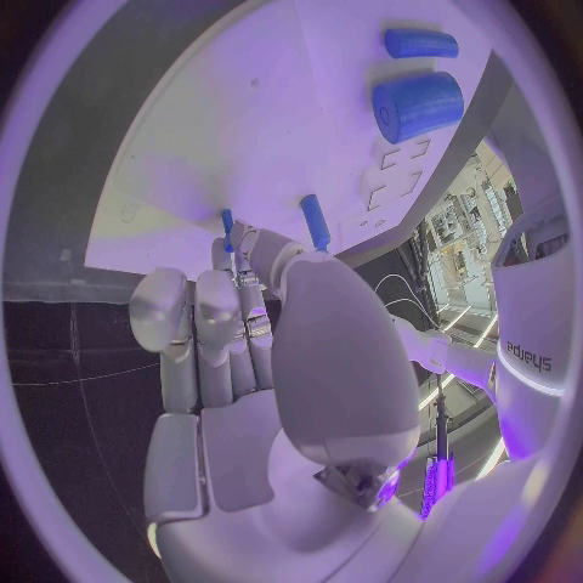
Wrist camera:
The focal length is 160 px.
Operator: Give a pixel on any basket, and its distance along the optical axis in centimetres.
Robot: Not in frame
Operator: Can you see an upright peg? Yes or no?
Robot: Yes
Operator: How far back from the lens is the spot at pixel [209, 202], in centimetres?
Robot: 12.2 cm
